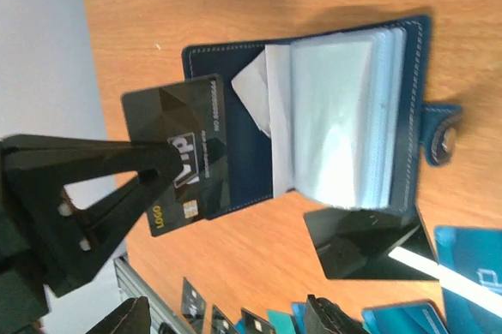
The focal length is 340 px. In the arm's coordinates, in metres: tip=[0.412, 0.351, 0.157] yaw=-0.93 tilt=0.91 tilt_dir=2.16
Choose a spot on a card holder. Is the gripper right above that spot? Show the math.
Card holder: at (249, 154)
Spot straight below the gripper: (441, 193)
Error right in the image ~ -0.090 m
Error up in the image ~ 0.010 m
Image right, in the arm's axes = (cos(yaw), sin(yaw)) = (cos(-0.93), sin(-0.93)) = (0.598, -0.802)
Image up, in the arm's axes = (-sin(yaw), cos(yaw)) = (0.802, 0.598)
Move = error right * image right + error up * image up = -0.090 * (0.598, -0.802) + 0.010 * (0.802, 0.598) = (-0.046, 0.078) m
Target = tip + move = (0.412, 0.351) + (-0.046, 0.078) = (0.366, 0.429) m
Length of the move = sqrt((-0.046)**2 + 0.078**2) = 0.091 m
Lined up (within 0.02 m)? 0.091 >= 0.02, so no
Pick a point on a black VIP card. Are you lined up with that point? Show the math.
Black VIP card: at (182, 114)
Spot straight below the gripper: (441, 193)
Error right in the image ~ -0.094 m
Error up in the image ~ 0.039 m
Image right, in the arm's axes = (cos(yaw), sin(yaw)) = (cos(-0.93), sin(-0.93)) = (0.598, -0.802)
Image up, in the arm's axes = (-sin(yaw), cos(yaw)) = (0.802, 0.598)
Move = error right * image right + error up * image up = -0.094 * (0.598, -0.802) + 0.039 * (0.802, 0.598) = (-0.025, 0.099) m
Target = tip + move = (0.412, 0.351) + (-0.025, 0.099) = (0.387, 0.450) m
Length of the move = sqrt((-0.025)**2 + 0.099**2) = 0.102 m
Lined up (within 0.02 m)? 0.102 >= 0.02, so no
